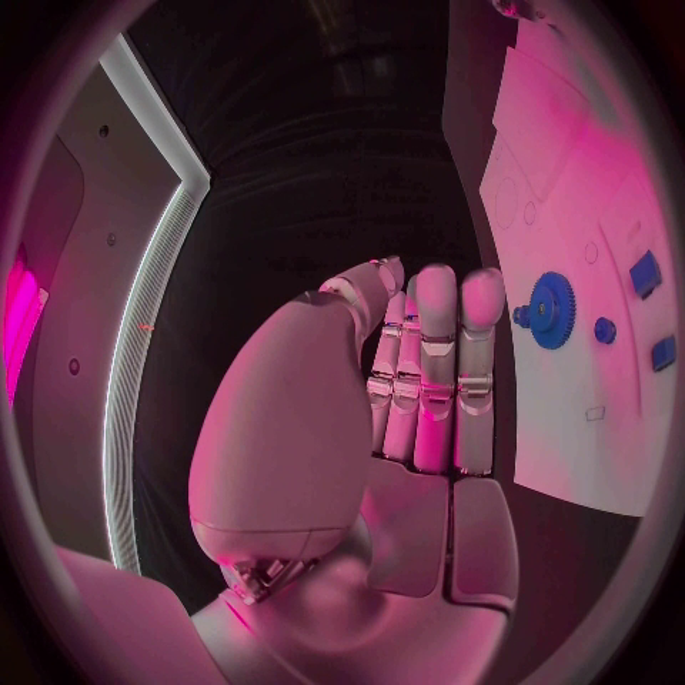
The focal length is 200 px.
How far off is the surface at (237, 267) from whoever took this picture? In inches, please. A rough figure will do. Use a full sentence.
The depth of the surface at (237, 267) is 36 in.
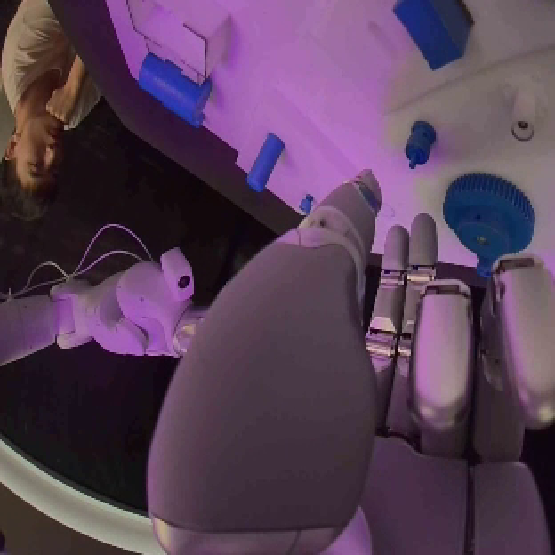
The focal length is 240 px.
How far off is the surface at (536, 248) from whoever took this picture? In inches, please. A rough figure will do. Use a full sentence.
The depth of the surface at (536, 248) is 4 in.
